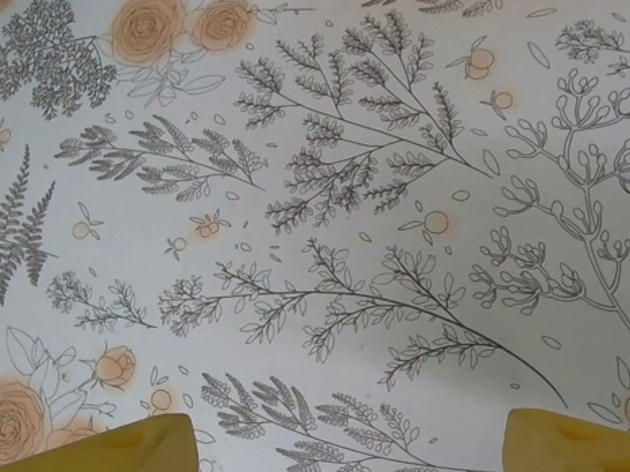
In camera coordinates, the point at (505, 341) has a depth of 18.2 centimeters.
The distance from the point at (347, 84) to the point at (505, 341) is 12.2 centimeters.
Going straight from the point at (146, 251) to the point at (405, 77) covers 13.3 centimeters.
Comparing the point at (595, 93) with the point at (146, 251), the nearer to the camera is the point at (595, 93).
